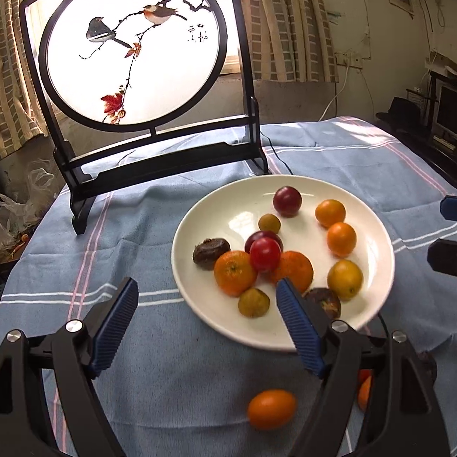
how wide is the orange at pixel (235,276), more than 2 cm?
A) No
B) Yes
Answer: B)
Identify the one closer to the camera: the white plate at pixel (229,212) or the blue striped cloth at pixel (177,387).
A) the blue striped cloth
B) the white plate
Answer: A)
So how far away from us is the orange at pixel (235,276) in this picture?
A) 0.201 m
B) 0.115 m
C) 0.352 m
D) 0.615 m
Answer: A)
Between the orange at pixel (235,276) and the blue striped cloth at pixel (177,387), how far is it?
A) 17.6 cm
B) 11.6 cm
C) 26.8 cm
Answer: B)
